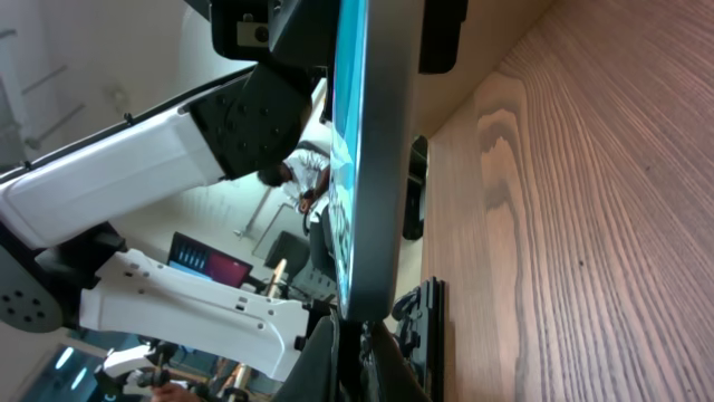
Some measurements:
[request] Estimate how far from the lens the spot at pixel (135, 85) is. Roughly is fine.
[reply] 250 centimetres
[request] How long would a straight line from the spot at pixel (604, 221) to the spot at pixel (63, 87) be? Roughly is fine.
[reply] 329 centimetres
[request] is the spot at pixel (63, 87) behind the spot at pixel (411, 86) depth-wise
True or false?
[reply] true
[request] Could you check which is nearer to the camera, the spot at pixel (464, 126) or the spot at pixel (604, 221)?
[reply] the spot at pixel (604, 221)
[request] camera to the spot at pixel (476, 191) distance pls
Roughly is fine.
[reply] 51 centimetres
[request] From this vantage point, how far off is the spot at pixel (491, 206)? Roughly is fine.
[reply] 46 centimetres
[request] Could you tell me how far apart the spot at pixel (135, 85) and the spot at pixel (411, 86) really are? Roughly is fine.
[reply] 300 centimetres
